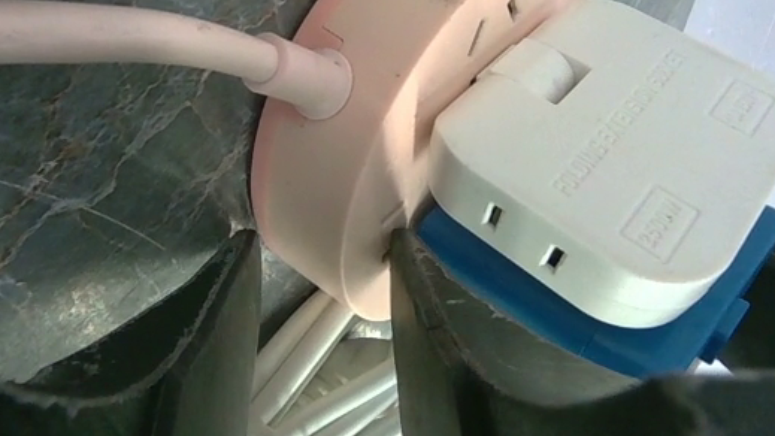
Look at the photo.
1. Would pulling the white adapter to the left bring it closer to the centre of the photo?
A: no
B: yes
B
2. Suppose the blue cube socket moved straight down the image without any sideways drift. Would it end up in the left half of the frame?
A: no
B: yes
A
